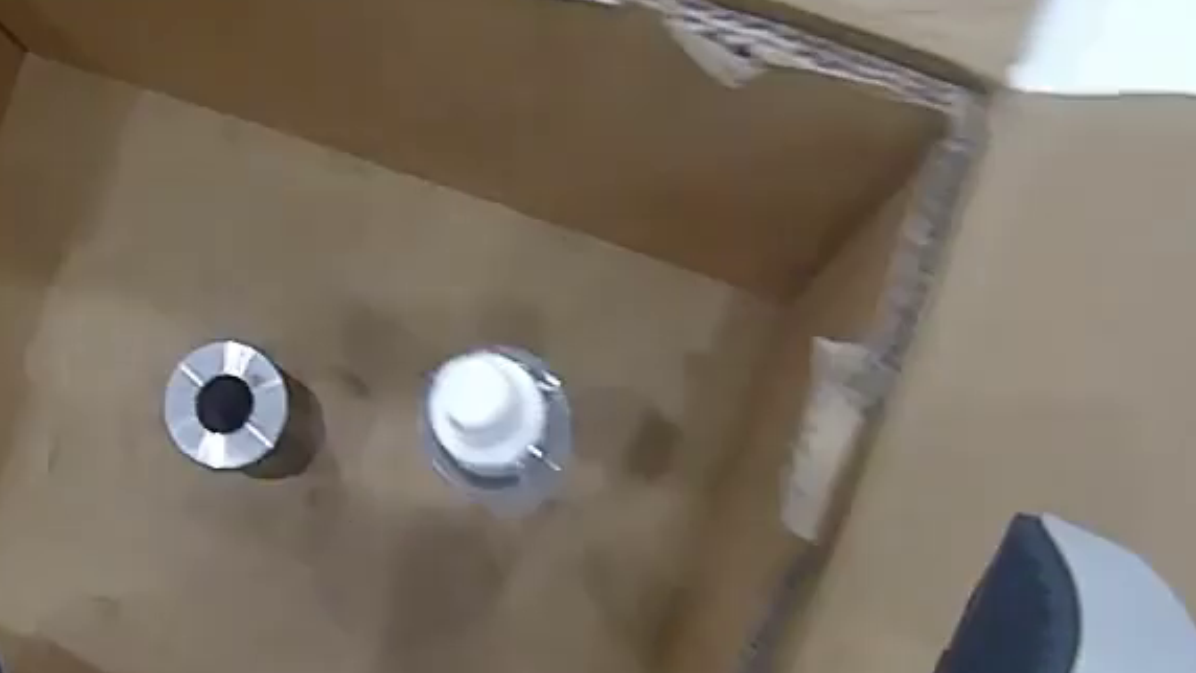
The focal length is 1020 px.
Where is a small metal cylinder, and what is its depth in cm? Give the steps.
Location: (228, 406)
Edges: (207, 468), (276, 364)
Size in pixels = sqrt((276 - 207)^2 + (468 - 364)^2) = 125 px
Real size: about 3.8 cm
Distance = focal length * real size / size in pixels = 1020 * 3.8 / 125 = 31.0 cm
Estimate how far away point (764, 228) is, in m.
0.290
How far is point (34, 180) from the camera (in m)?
0.370
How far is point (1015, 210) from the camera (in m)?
0.191
